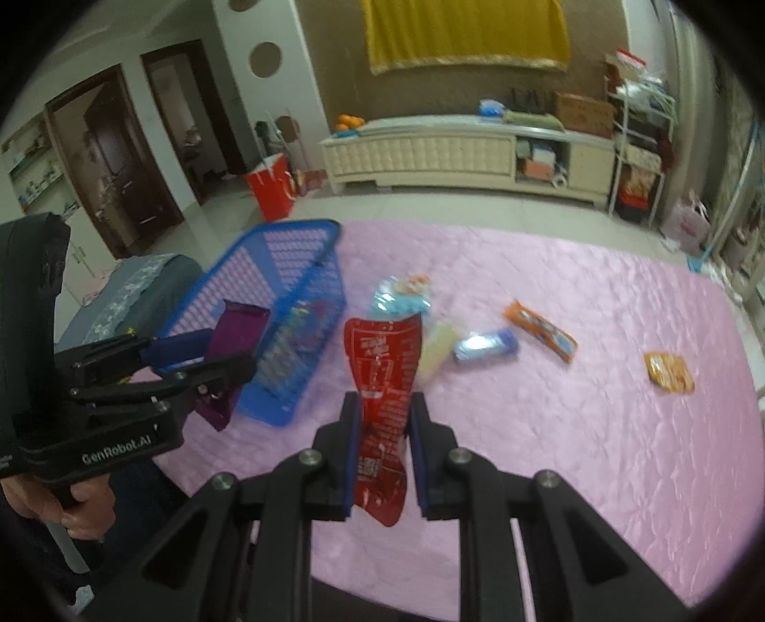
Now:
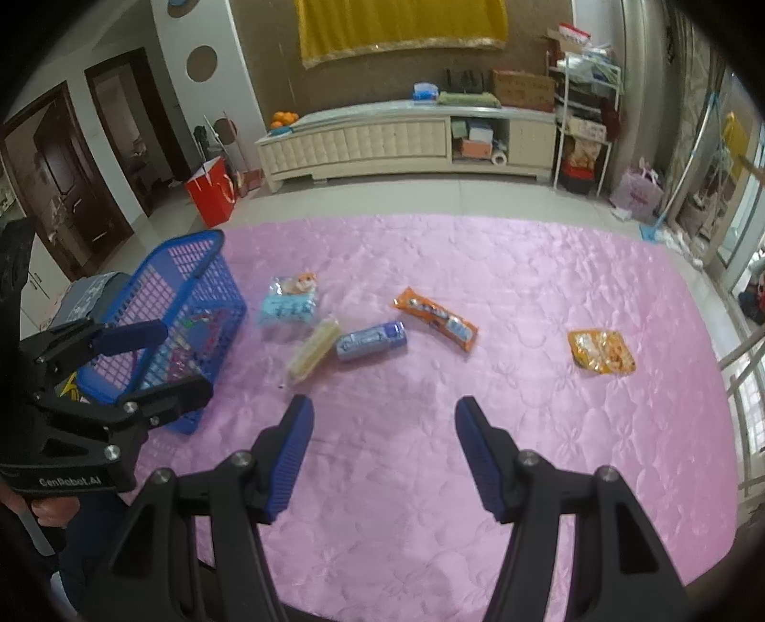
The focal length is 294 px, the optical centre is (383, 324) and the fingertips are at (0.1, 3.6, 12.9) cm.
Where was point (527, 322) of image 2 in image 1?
[613, 342]
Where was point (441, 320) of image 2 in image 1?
[548, 333]
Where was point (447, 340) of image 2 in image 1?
[551, 351]
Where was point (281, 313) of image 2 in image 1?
[398, 312]
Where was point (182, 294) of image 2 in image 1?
[301, 280]
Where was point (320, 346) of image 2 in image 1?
[441, 348]
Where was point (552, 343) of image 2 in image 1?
[633, 362]
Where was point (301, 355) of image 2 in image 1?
[424, 355]
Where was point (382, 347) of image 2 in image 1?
[496, 353]
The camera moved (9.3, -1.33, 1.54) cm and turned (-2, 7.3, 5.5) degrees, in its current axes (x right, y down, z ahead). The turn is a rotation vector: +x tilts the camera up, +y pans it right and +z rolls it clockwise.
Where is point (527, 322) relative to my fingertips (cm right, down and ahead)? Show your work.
In image 1: (613, 342)
Lens distortion: too large to triangulate
Depth by eye: about 32.6 cm
Right of the camera: about 17.4 cm
Down from the camera: about -0.2 cm
Offset = (right, down, depth) - fingertips = (17.4, -0.2, 32.6) - (0.1, 3.6, 12.9) = (17.3, -3.8, 19.7) cm
Would the fingertips close on that exact spot? no
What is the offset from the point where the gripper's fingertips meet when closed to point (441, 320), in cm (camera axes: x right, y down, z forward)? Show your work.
In image 1: (548, 333)
Lens distortion: too large to triangulate
Depth by eye: about 32.3 cm
Right of the camera = (x - centre x) * depth / focal length = (441 - 383) * 32.3 / 294 = 6.4 cm
Down from the camera = (y - centre y) * depth / focal length = (320 - 324) * 32.3 / 294 = -0.4 cm
Offset = (right, down, depth) - fingertips = (6.4, -0.4, 32.3) - (0.1, 3.6, 12.9) = (6.3, -4.0, 19.4) cm
Would the fingertips close on that exact spot? no
